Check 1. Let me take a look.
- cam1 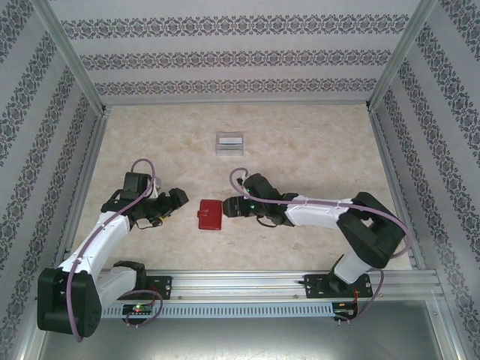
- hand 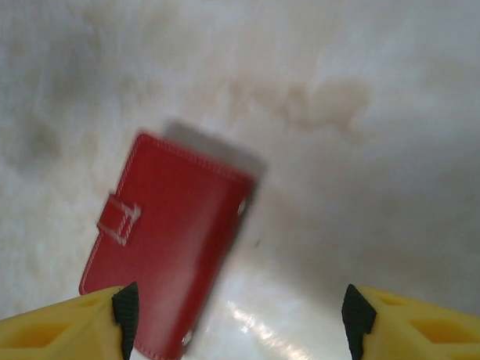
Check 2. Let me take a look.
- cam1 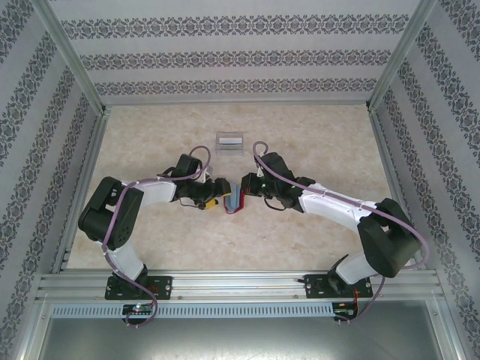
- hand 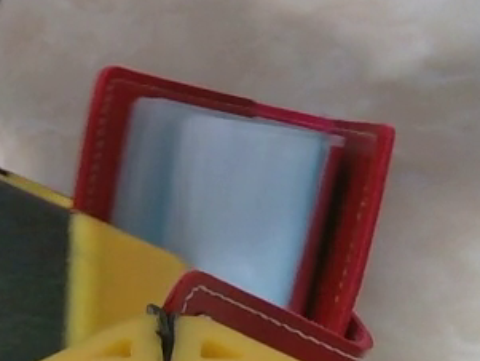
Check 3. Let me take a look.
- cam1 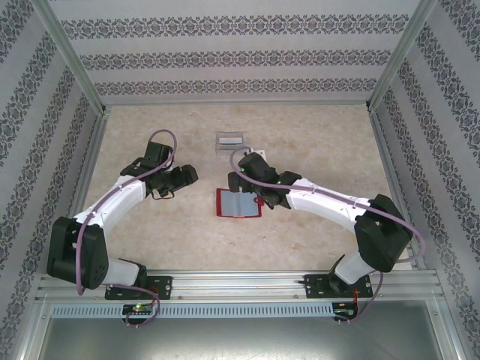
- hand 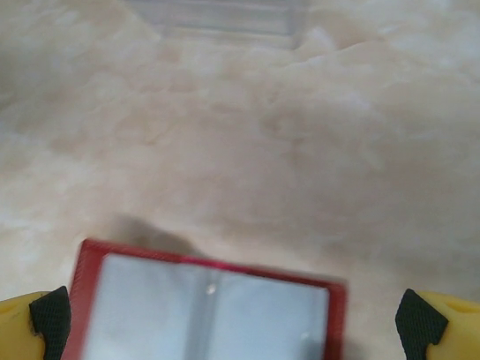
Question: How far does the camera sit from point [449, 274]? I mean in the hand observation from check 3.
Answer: 19.7 cm

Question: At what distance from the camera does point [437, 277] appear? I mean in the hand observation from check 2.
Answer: 18.5 cm

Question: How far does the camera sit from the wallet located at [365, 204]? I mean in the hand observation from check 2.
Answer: 17.0 cm

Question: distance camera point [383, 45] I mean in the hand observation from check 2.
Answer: 19.3 cm

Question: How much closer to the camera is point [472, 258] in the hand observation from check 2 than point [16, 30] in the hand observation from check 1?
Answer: 15.0 cm

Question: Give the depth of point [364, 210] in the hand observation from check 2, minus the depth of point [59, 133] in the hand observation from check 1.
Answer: -8.6 cm

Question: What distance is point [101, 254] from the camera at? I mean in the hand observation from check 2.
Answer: 13.0 cm

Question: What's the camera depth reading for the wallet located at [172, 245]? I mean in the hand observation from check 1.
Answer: 15.2 cm

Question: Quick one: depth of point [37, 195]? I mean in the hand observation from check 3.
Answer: 24.6 cm

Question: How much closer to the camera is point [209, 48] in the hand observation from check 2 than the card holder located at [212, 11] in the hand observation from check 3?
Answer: 4.4 cm

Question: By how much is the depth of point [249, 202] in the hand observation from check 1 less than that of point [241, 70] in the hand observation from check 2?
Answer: 6.4 cm

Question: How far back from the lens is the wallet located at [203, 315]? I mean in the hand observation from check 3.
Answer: 20.3 cm

